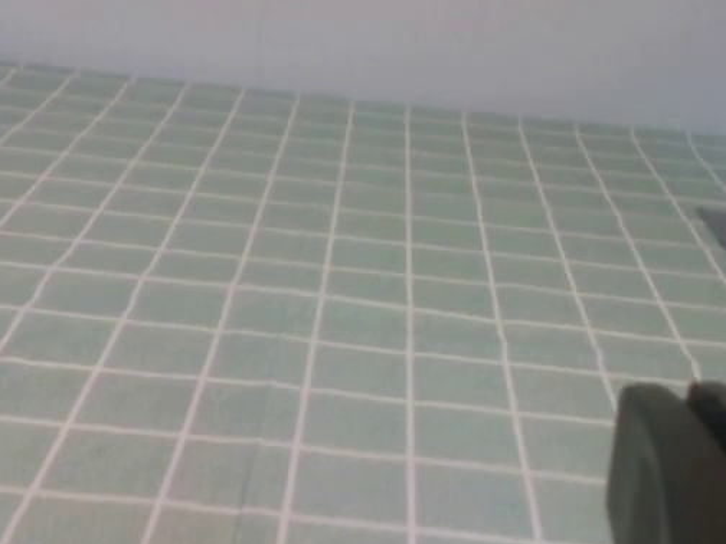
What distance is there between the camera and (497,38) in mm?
805

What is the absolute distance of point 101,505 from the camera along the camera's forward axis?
13.68 inches

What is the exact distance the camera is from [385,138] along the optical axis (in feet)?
2.484

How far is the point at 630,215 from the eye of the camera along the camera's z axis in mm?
664

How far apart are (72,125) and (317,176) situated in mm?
206

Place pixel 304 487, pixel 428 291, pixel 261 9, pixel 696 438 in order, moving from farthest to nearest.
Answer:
pixel 261 9, pixel 428 291, pixel 304 487, pixel 696 438

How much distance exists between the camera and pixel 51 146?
26.15 inches

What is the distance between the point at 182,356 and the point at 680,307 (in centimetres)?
30.6

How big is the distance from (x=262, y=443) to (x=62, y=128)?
41.0cm

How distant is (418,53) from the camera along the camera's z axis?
0.811 metres

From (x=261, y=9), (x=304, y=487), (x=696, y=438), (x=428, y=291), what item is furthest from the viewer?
(x=261, y=9)

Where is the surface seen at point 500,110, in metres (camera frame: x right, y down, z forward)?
(0.130, -0.154, 0.835)

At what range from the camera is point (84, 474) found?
36.3cm

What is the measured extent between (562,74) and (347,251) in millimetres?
366

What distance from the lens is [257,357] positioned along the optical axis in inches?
17.68

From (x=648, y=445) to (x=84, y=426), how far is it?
33.0 centimetres

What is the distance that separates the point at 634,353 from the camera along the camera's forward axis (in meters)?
0.491

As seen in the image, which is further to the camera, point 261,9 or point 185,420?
point 261,9

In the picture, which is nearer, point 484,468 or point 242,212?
point 484,468

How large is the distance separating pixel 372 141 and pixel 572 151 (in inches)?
7.04

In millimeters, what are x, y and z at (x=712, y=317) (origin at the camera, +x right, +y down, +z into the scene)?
(212, 28, 537)

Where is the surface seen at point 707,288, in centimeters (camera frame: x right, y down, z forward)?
(22.3, 1.1, 57.1)

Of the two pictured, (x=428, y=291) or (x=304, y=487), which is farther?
(x=428, y=291)
